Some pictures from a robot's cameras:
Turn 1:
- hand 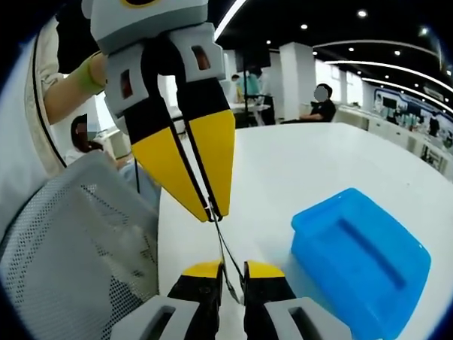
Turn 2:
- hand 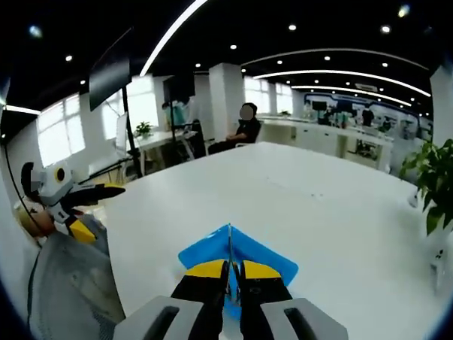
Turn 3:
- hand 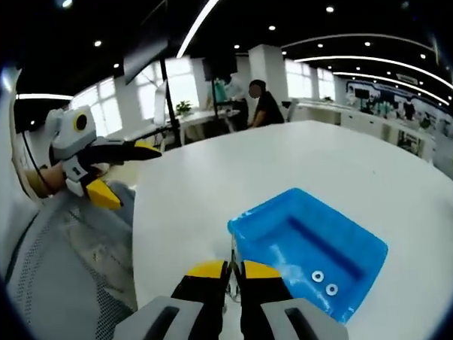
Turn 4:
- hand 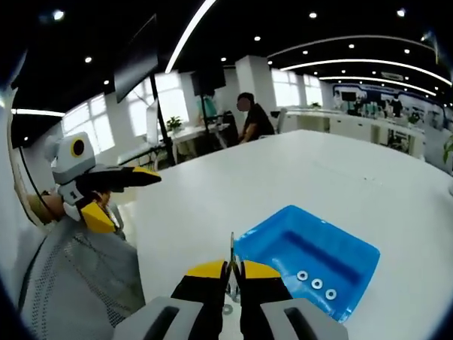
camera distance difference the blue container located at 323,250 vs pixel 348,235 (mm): 34
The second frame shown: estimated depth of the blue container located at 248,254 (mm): 269
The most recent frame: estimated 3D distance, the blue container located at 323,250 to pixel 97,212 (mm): 292
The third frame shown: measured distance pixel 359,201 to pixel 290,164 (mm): 215
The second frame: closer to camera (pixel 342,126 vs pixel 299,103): pixel 342,126
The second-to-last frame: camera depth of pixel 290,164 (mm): 413
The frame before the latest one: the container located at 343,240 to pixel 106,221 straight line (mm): 384
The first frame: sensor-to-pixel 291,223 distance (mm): 140
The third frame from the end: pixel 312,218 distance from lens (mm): 362
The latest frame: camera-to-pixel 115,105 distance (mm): 3157
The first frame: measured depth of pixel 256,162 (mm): 392
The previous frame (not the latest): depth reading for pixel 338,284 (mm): 114
